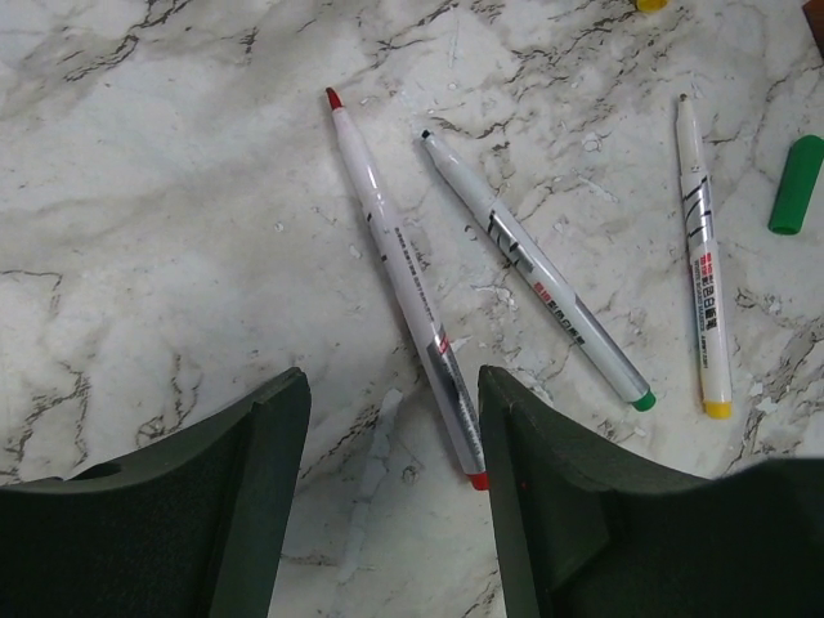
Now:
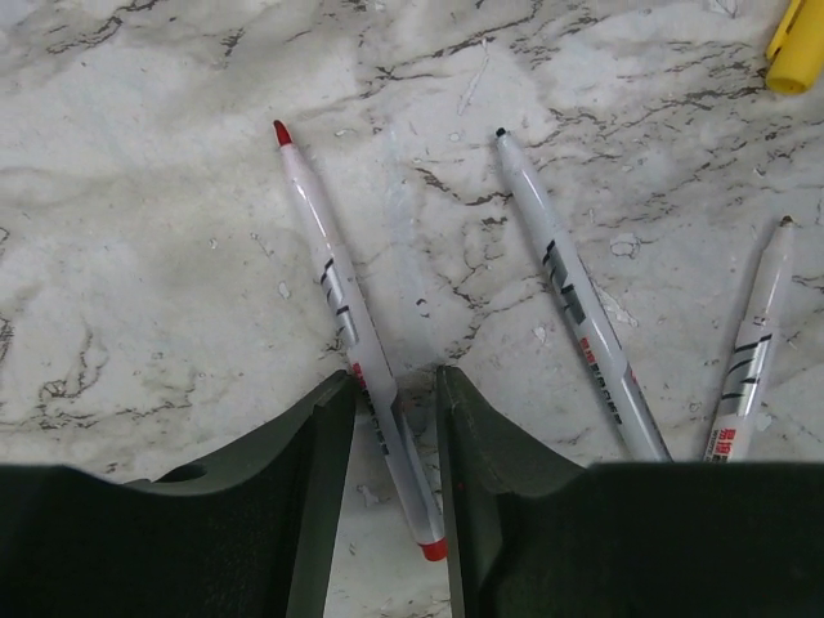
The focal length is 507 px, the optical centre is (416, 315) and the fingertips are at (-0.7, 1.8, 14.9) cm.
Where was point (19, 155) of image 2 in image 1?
[57, 189]
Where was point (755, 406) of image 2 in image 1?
[713, 231]
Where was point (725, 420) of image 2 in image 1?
[699, 250]
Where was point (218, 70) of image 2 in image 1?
[242, 67]
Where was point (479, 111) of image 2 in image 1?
[464, 62]
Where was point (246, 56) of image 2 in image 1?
[265, 50]
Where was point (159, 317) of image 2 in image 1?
[244, 314]
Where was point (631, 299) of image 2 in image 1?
[608, 182]
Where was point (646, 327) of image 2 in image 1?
[624, 201]
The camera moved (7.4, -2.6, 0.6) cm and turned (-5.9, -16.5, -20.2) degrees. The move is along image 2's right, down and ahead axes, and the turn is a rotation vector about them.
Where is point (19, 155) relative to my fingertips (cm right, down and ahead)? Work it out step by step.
Match in image 1: (57, 189)
Lens distortion: small
Corrected for the turn = (57, 189) rotated by (5.9, 16.5, 20.2) degrees = (296, 70)
Disparity in x = 296 − 19 = 277 px
Pixels from centre = 296 − 416 = -120 px
Depth = (focal length × move right − pixels from centre × move ahead) / disparity = (507 × 7.4 − (-120) × 0.6) / 277 = (3751.8 − (-72)) / 277 = 3823.8 / 277 = 13.8 cm
Right of the camera ≈ -11.0 cm
Down from the camera ≈ -4.4 cm
Offset = (right, down, depth) − fingertips = (-11.0, -4.4, 13.8) − (-0.7, 1.8, 14.9) = (-10.3, -6.2, -1.1) cm
Between the fingers? no
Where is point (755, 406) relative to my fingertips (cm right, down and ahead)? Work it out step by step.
Match in image 1: (713, 231)
Lens distortion: small
Corrected for the turn = (713, 231) rotated by (5.9, 16.5, 20.2) degrees = (987, 317)
Disparity in x = 987 − 755 = 232 px
Pixels from centre = 987 − 416 = 571 px
Depth = (focal length × move right − pixels from centre × move ahead) / disparity = (507 × 7.4 − 571 × 0.6) / 232 = (3751.8 − 342.6) / 232 = 3409.2 / 232 = 14.7 cm
Right of the camera ≈ 10.0 cm
Down from the camera ≈ 2.7 cm
Offset = (right, down, depth) − fingertips = (10.0, 2.7, 14.7) − (-0.7, 1.8, 14.9) = (10.7, 0.9, -0.2) cm
Between the fingers? no
